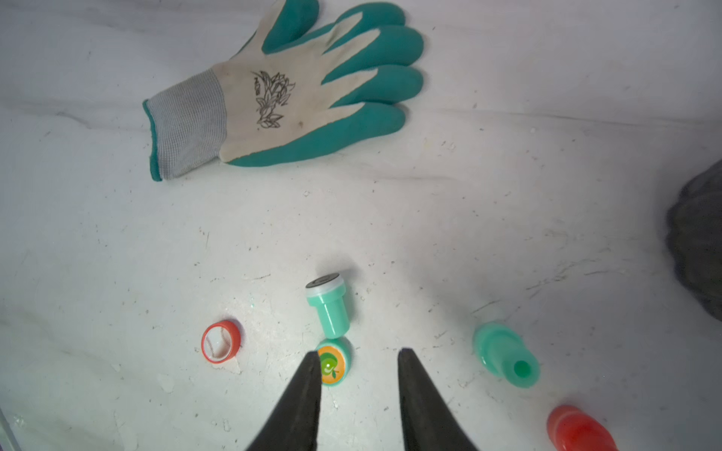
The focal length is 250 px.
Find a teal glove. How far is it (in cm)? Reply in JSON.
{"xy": [302, 96], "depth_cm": 19.2}
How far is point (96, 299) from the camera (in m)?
0.210
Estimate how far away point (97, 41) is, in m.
0.252
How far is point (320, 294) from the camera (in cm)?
15.8
